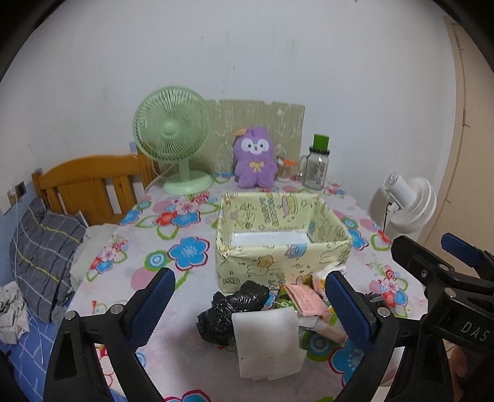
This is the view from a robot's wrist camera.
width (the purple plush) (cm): 12.4
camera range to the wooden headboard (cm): 66.8
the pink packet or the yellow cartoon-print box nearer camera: pink packet
